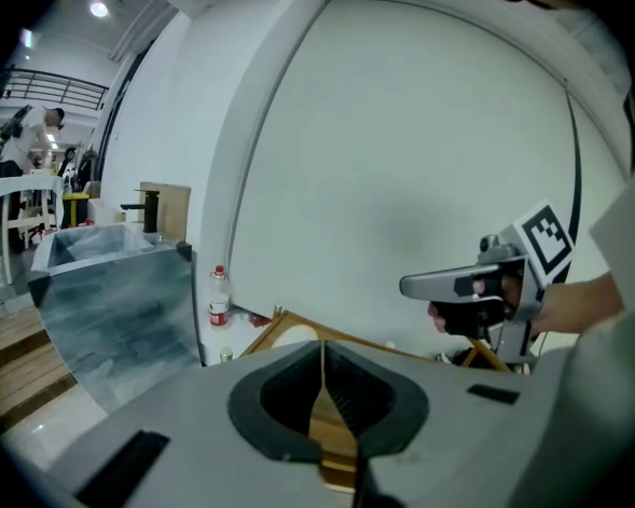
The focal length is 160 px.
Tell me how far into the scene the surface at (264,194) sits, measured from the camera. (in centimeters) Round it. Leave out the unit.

63

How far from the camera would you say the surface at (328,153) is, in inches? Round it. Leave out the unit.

22

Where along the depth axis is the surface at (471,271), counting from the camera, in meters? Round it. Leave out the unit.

0.12

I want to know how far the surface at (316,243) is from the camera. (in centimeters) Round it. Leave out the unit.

62

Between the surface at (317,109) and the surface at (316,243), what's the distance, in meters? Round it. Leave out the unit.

0.55

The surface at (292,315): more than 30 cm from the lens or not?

Yes.

